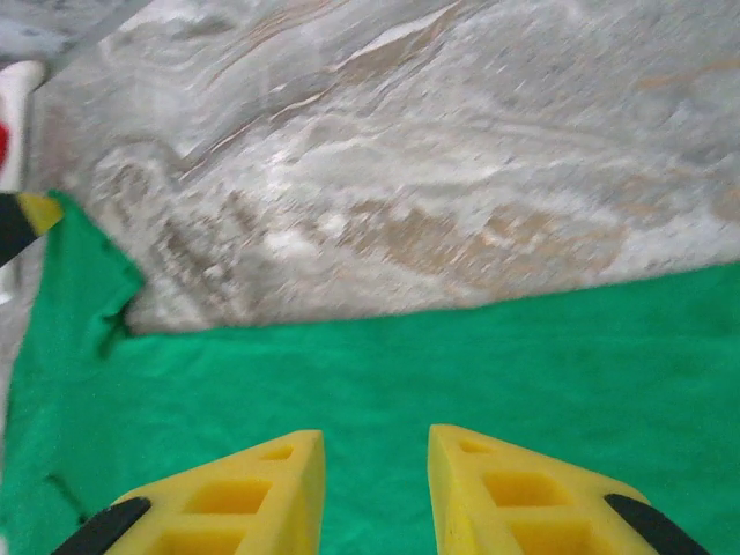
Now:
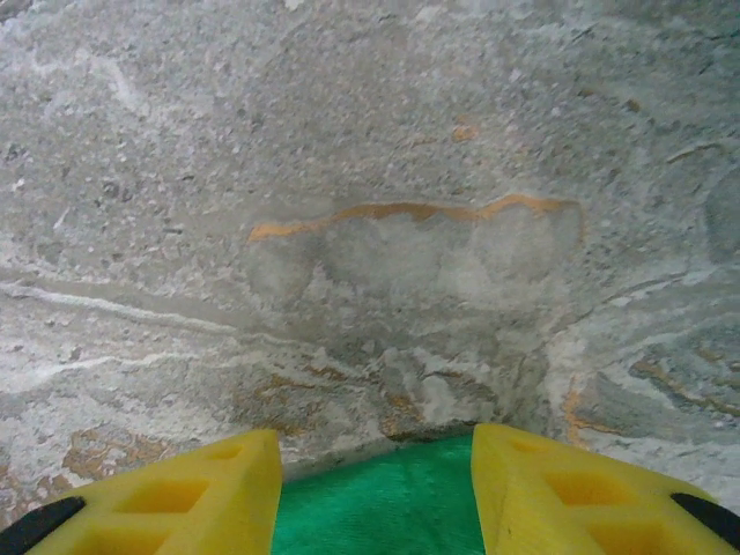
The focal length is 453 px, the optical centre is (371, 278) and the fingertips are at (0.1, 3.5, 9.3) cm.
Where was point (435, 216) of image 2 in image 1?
out of view
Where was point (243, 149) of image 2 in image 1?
[643, 35]
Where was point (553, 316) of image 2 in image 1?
out of view
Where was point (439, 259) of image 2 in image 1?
out of view
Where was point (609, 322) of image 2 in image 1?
out of view
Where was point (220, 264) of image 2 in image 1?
[614, 103]
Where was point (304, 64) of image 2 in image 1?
out of view
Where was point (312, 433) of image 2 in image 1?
[655, 213]
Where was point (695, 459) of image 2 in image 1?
out of view
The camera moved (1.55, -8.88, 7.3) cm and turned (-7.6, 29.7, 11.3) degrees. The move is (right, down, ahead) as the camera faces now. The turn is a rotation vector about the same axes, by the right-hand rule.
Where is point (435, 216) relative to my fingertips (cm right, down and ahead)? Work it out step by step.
In image 1: out of view, so can't triangulate
Depth by eye: about 9.2 cm
Right of the camera = (x - centre x) * depth / focal length = (435 - 371) * 9.2 / 453 = 1.3 cm
Down from the camera = (y - centre y) * depth / focal length = (216 - 278) * 9.2 / 453 = -1.3 cm
From the fingertips = (right, down, depth) - fingertips = (1.3, -1.3, 9.2) - (0.1, 3.5, 9.3) = (1.2, -4.8, -0.1) cm
Between the fingers? no
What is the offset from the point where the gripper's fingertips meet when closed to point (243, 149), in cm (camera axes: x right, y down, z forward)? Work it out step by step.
In image 1: (643, 35)
Lens distortion: small
Corrected for the turn = (643, 35) rotated by (7.6, -29.7, -11.3) degrees = (339, -36)
Disparity in y = -36 - 149 = -185 px
Pixels from centre = -36 - 278 = -314 px
Depth = (focal length * move down - pixels from centre * move ahead) / disparity = (453 * (-8.88) - (-314) * 7.3) / (-185) = (-4022.64 - (-2292.2)) / (-185) = -1730.44 / (-185) = 9.4 cm
Right of the camera = (x - centre x) * depth / focal length = (243 - 371) * 9.4 / 453 = -2.7 cm
Down from the camera = (y - centre y) * depth / focal length = (149 - 278) * 9.4 / 453 = -2.7 cm
From the fingertips = (right, down, depth) - fingertips = (-2.7, -2.7, 9.4) - (0.1, 3.5, 9.3) = (-2.8, -6.2, 0.1) cm
Between the fingers? no
